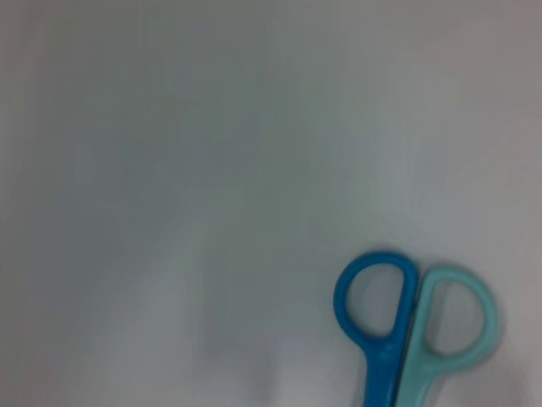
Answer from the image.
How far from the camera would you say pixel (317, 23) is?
approximately 22.8 cm
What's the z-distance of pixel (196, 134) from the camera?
approximately 24.1 cm
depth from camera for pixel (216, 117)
approximately 23.9 cm
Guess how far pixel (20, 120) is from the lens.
approximately 25.9 cm
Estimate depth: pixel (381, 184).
approximately 22.5 cm
